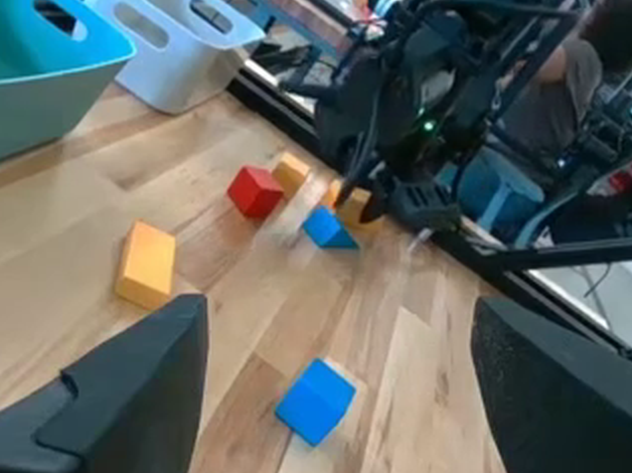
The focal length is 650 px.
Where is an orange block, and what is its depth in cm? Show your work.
Location: (141, 282)
Edges: (122, 260), (171, 271)
Apparent span = sqrt((171 - 122)**2 + (271 - 260)**2) = 50 px
Physical span ~ 3.0 cm
Depth = focal length * physical span / apparent span = 650 * 3.0 / 50 = 39.0 cm
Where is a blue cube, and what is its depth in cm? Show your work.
Location: (312, 407)
Edges: (295, 429), (339, 374)
Apparent span = sqrt((339 - 295)**2 + (429 - 374)**2) = 70 px
Physical span ~ 3.9 cm
Depth = focal length * physical span / apparent span = 650 * 3.9 / 70 = 36.2 cm
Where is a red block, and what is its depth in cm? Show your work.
Location: (254, 190)
Edges: (238, 175), (272, 209)
Apparent span = sqrt((272 - 238)**2 + (209 - 175)**2) = 48 px
Physical span ~ 4.0 cm
Depth = focal length * physical span / apparent span = 650 * 4.0 / 48 = 54.2 cm
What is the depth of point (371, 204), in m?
0.617
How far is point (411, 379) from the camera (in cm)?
47.9
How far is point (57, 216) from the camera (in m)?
0.393
